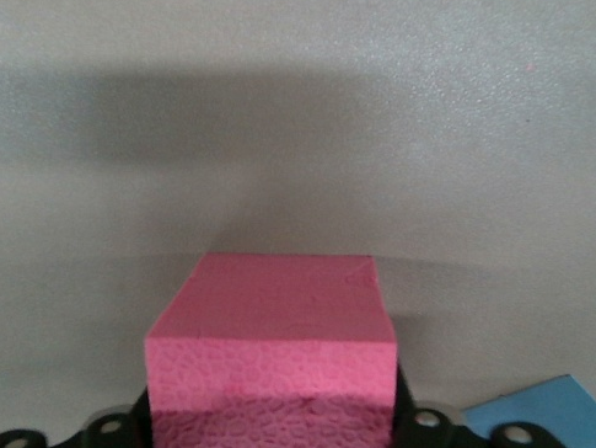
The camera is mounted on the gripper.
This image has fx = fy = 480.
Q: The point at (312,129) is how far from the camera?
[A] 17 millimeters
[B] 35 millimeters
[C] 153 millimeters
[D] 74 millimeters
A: C
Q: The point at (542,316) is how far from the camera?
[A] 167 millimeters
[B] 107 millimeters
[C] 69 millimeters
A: A
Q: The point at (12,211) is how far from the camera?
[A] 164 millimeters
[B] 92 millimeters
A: A
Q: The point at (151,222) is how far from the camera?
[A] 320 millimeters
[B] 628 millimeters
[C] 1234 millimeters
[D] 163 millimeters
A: D
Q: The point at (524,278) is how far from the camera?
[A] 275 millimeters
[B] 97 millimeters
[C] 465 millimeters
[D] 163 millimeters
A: D
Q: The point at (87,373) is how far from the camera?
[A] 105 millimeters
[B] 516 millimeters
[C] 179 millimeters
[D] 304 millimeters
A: C
